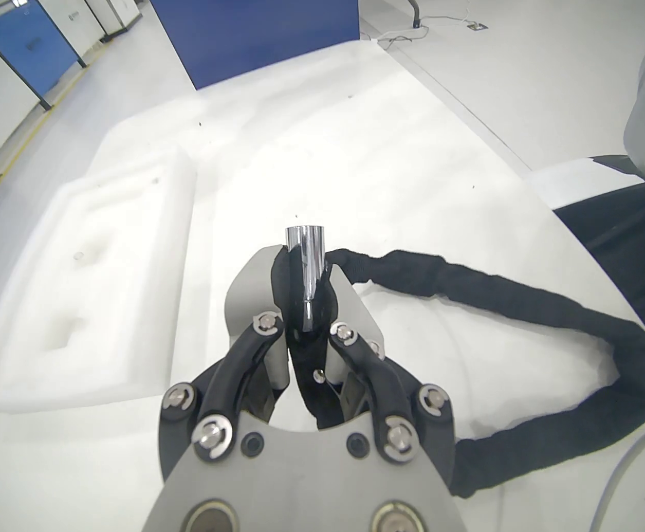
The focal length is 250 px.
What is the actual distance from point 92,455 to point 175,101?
2.059 feet

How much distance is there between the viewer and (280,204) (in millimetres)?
285

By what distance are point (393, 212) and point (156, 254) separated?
0.241 metres

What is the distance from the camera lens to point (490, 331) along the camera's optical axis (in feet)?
0.582

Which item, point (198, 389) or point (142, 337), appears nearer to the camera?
point (198, 389)

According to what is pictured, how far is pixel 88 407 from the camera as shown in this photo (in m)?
0.186

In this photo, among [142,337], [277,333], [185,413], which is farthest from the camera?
[142,337]

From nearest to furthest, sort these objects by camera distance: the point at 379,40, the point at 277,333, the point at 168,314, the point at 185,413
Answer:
the point at 185,413 → the point at 277,333 → the point at 168,314 → the point at 379,40

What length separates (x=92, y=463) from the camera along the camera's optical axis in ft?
0.535

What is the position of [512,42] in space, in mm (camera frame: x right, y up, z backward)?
(1330, 1559, -1637)

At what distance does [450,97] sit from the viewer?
1.393 m

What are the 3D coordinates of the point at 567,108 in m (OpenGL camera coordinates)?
(1.270, 0.814, -1.218)

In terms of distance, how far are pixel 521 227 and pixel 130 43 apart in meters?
5.552

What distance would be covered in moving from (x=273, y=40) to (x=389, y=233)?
0.563m

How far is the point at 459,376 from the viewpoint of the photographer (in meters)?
0.166

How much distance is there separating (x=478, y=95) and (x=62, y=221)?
1847 millimetres

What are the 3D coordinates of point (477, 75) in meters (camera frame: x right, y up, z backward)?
(0.940, 1.156, -1.471)

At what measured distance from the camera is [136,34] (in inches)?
142.26

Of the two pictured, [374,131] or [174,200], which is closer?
[174,200]

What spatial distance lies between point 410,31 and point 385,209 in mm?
2533

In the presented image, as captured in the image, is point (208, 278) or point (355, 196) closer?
point (208, 278)

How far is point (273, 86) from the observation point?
45.1 cm

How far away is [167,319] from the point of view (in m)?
0.217
